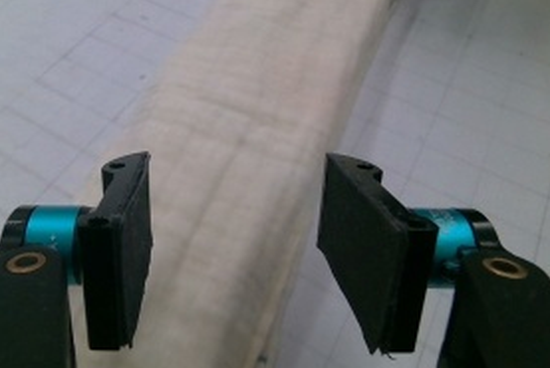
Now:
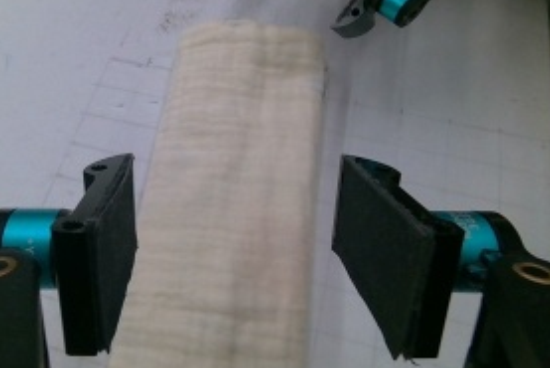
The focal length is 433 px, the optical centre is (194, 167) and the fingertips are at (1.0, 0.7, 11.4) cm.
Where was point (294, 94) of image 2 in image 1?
out of view
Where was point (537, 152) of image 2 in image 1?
out of view
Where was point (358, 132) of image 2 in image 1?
[411, 60]
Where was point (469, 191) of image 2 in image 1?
[523, 143]
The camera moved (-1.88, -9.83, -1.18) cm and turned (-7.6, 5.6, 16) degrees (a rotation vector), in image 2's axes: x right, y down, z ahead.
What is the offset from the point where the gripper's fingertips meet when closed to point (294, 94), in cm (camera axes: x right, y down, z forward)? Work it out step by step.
In image 1: out of view, so can't triangulate
Estimated depth ≈ 23.8 cm
Right of the camera = (x − centre x) × depth ÷ focal length = (294 − 194) × 23.8 ÷ 433 = 5.5 cm
Down from the camera = (y − centre y) × depth ÷ focal length = (94 − 167) × 23.8 ÷ 433 = -4.0 cm
Offset = (right, down, depth) − fingertips = (5.5, -4.0, 23.8) − (1.0, 0.7, 11.4) = (4.5, -4.7, 12.4) cm
Is that point where the fingertips would close? no
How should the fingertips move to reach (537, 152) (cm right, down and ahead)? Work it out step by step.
In image 1: out of view, so can't triangulate
Estimated depth ≈ 21.2 cm
Right of the camera ≈ 17.0 cm
Down from the camera ≈ -0.8 cm
Offset = (right, down, depth) − fingertips = (17.0, -0.8, 21.2) − (1.0, 0.7, 11.4) = (16.0, -1.5, 9.8) cm
Is that point where the fingertips would close? no
